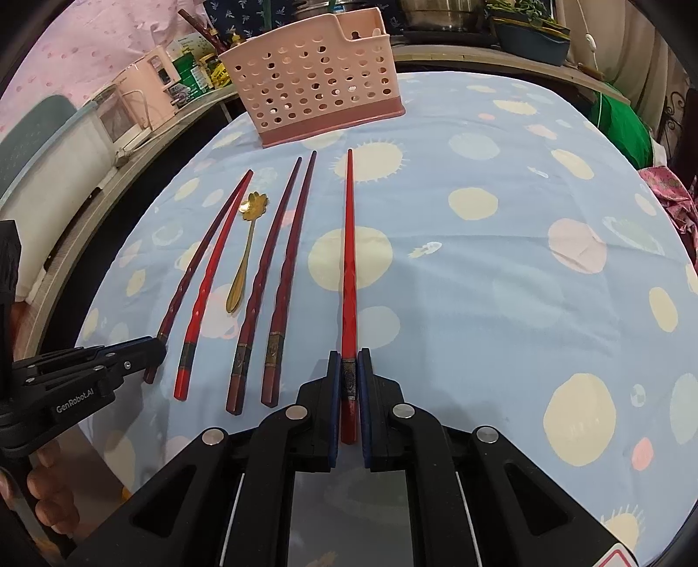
Of point x=459, y=258 and point x=343, y=240, the lower depth value goes to point x=459, y=258.
Along the camera's viewing axis, point x=181, y=292 is 7 inches out.
The estimated depth of point x=467, y=124 from the camera is 9 inches.
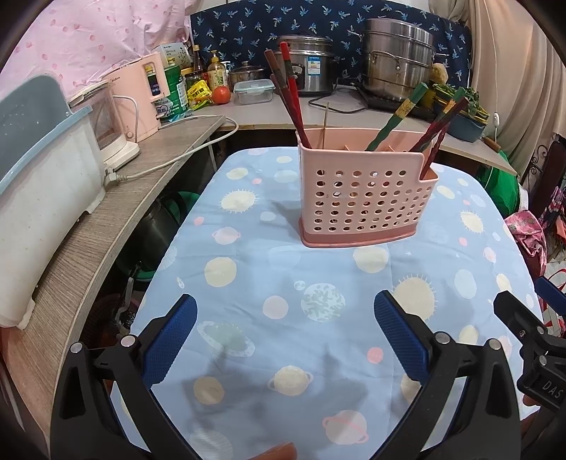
Of point x=126, y=159 and point x=465, y=266, the lower depth value goes to point x=465, y=266.
Along the camera's viewing axis, point x=104, y=285 is 17 inches out.
The estimated depth of point x=426, y=297 from the camera is 9 inches.
